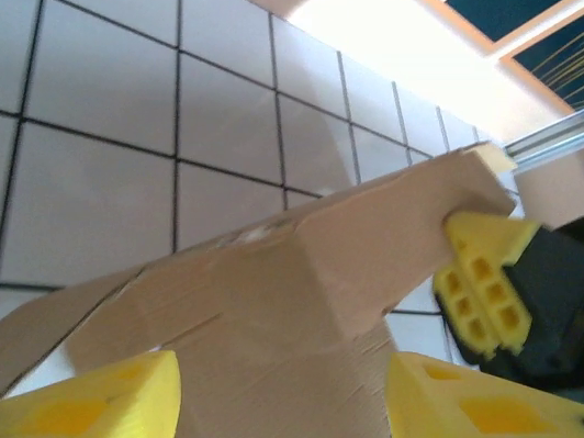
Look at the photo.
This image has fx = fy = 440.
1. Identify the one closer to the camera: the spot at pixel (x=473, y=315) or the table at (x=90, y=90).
The spot at pixel (x=473, y=315).
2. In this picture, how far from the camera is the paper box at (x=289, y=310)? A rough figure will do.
Approx. 16 centimetres.
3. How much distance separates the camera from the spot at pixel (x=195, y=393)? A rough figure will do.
Approx. 26 centimetres.
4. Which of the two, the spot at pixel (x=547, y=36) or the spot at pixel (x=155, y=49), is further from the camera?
The spot at pixel (x=547, y=36).
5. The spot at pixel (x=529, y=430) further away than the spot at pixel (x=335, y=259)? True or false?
False.
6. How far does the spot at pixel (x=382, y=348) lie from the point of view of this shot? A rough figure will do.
Approx. 38 centimetres.
